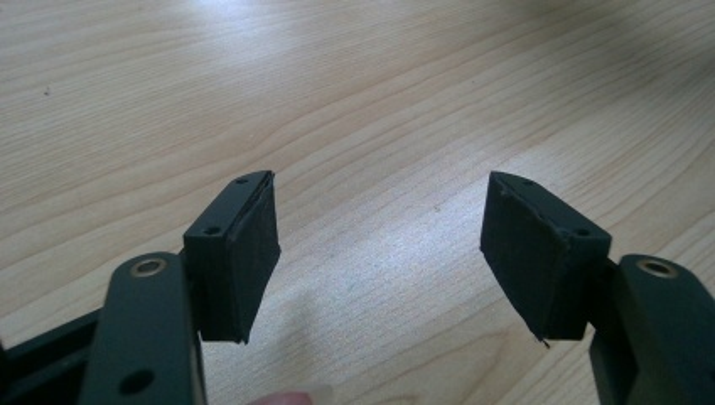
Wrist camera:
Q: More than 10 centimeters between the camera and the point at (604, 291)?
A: nope
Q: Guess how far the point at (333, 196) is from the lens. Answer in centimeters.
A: 15.9 centimeters or so.
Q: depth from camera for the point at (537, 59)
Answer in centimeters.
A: Its depth is about 21.1 centimeters.
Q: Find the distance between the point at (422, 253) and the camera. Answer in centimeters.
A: That's 14.6 centimeters.
